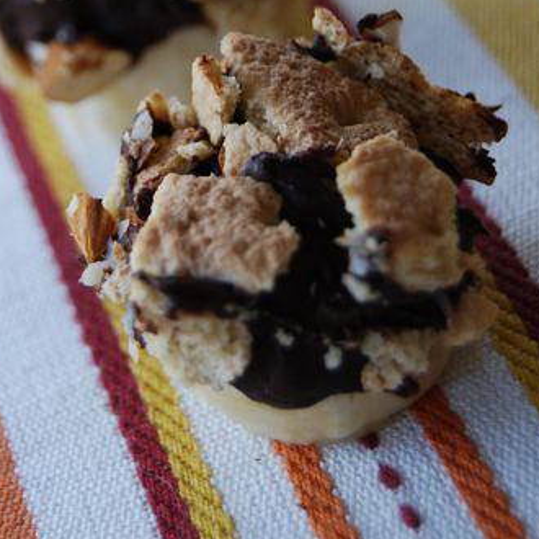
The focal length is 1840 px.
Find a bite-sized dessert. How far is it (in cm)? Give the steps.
Location: (298, 231)
Edge pixels: (209, 400), (399, 18)
Span in the image = √((399 - 209)² + (400 - 18)²) = 427 px
True span ≈ 4.3 cm
Distance = focal length × true span / span in the image = 1840 × 4.3 / 427 = 18.5 cm
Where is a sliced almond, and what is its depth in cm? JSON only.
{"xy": [89, 226], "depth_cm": 19.8}
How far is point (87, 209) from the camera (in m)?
0.20
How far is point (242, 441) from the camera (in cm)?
20.7
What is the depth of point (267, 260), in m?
0.18
